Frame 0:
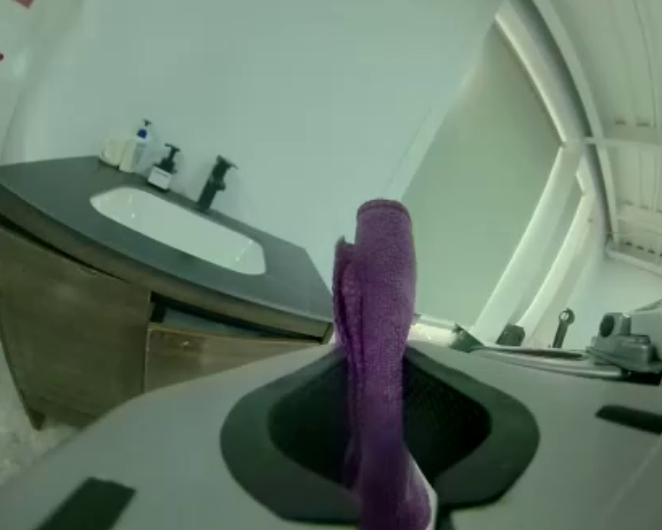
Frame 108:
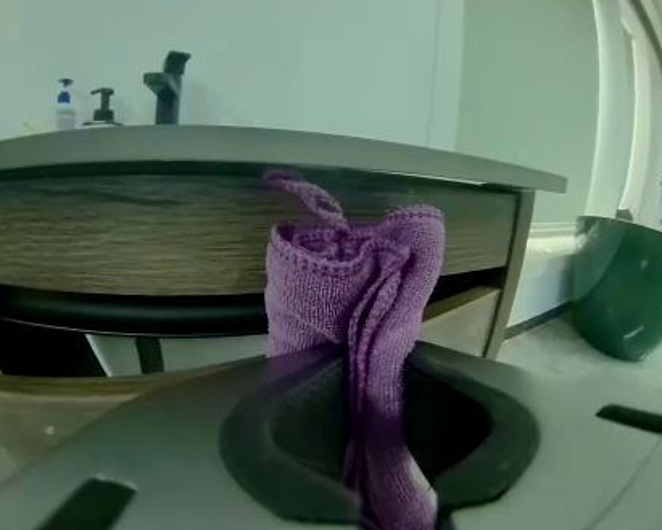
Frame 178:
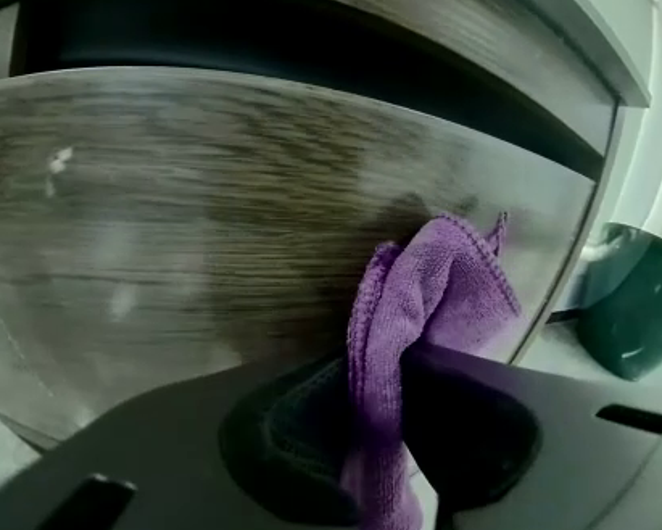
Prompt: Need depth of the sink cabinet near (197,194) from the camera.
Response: 2.9 inches.

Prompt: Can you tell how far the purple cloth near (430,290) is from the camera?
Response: 4.0 inches.

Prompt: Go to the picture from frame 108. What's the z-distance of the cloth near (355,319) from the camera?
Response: 3.8 inches.

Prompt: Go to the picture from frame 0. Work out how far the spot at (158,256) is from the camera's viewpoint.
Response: 17.4 inches.

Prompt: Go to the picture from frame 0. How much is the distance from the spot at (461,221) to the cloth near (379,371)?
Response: 63.2 inches.

